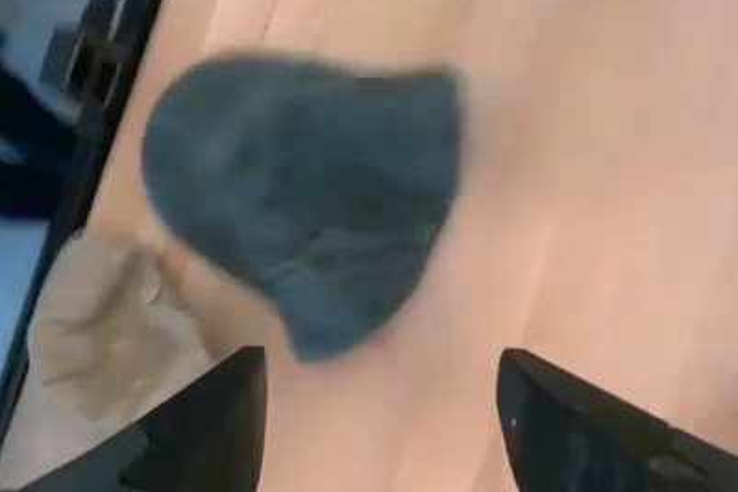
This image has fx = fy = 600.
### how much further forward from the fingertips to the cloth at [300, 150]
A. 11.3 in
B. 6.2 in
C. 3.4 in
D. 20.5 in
A

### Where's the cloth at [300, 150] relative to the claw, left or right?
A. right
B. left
B

